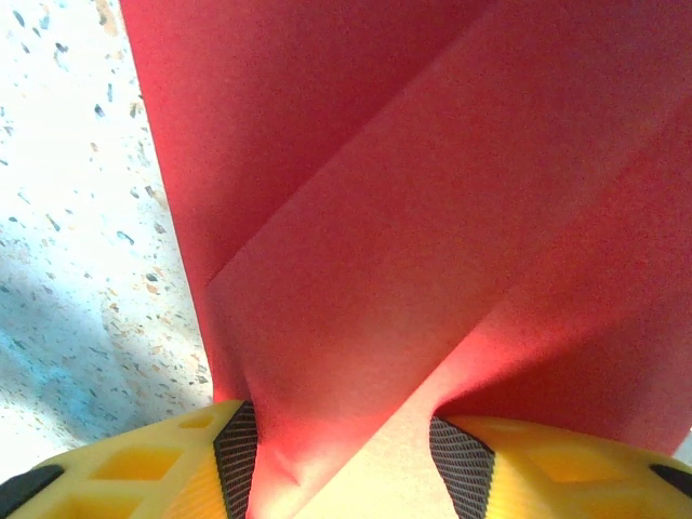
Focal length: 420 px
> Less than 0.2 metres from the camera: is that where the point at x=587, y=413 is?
Yes.
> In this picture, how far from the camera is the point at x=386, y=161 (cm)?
6.2 centimetres.
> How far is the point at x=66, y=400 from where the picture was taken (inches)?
6.0 inches.
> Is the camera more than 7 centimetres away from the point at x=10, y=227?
Yes.
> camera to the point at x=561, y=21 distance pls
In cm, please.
4.7 centimetres.
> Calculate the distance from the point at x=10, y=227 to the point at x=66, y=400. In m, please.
0.076 metres.
